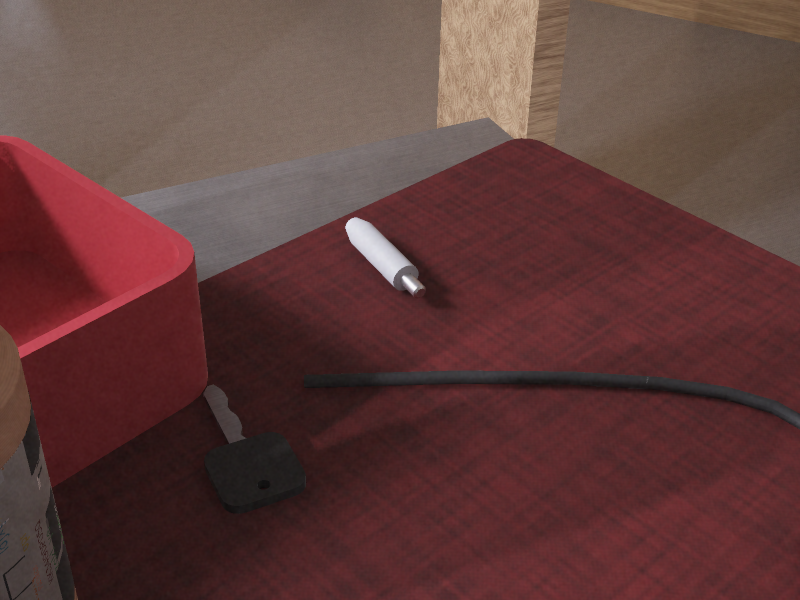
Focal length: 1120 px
**Question:** depth of the point at 205,365
Report lengths in inches. Number only.
**Answer:** 14.9

**Question:** The plug near 385,257 is how far from the camera in inches? Number only.
**Answer:** 16.7

**Question:** Along the viewing direction, how far away is the key near 249,462 in inches? Number only.
**Answer:** 13.6

**Question:** Could you estimate how far the point at 139,330 is from the camera in inches? Number only.
**Answer:** 13.4

**Question:** is the point at 633,463 closer than 30 inches to the camera
**Answer:** yep

**Question:** How distant is the plug near 385,257 from the point at 633,463 in inches? Number only.
**Answer:** 5.0

